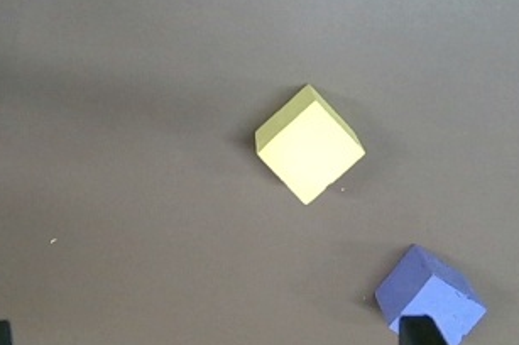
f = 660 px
Does the yellow block near (308, 144) stay within the width that fits between gripper fingers opened to 9 cm?

Yep.

Which direction, right or left, would a robot push the yellow block near (308, 144) to get it to the blue foam cube near (425, 286)?

Right.

To reach the blue foam cube near (425, 286) in this image, which way should the yellow block near (308, 144) go vertically?

Down.

